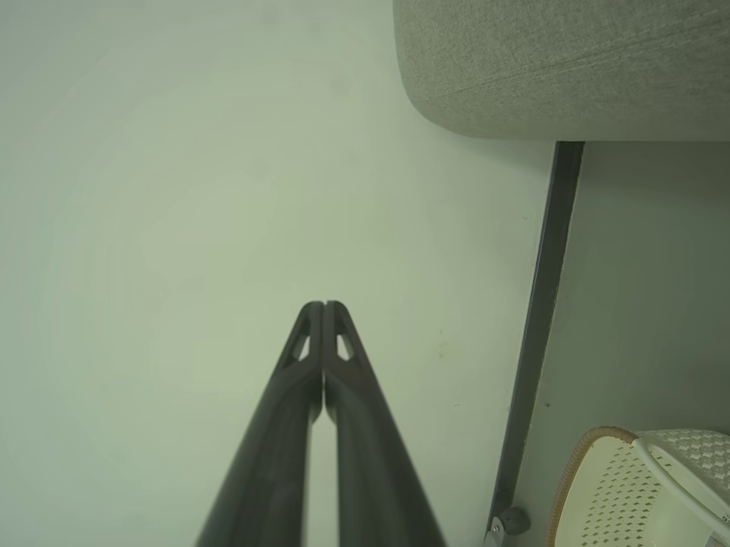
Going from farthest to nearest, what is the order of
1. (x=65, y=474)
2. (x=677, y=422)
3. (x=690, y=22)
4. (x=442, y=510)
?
1. (x=442, y=510)
2. (x=65, y=474)
3. (x=677, y=422)
4. (x=690, y=22)

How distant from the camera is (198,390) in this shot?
60.4 centimetres

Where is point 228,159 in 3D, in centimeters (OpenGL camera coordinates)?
(-18.5, 15.4, -49.9)

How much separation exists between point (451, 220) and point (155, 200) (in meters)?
0.433

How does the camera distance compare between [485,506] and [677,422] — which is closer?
[677,422]

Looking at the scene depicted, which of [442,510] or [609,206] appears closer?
[609,206]

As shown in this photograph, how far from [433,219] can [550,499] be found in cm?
57.7

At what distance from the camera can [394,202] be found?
0.567m

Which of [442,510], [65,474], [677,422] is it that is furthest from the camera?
[442,510]

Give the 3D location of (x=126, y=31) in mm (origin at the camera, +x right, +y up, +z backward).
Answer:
(-282, 288, -428)

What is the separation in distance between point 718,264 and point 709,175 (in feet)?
0.323

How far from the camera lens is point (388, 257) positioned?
23.37 inches

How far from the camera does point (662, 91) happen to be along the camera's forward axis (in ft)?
0.570

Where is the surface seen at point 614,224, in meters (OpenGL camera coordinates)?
(0.352, 0.069, -0.545)

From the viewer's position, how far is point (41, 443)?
573mm

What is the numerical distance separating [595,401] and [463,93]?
20.56 inches

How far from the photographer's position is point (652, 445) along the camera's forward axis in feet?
1.189

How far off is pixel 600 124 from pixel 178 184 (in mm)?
474

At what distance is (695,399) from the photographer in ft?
1.438

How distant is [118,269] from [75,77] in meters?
0.247

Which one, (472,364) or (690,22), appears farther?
(472,364)

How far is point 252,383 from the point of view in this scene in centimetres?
61.8

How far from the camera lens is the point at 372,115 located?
1.703 ft
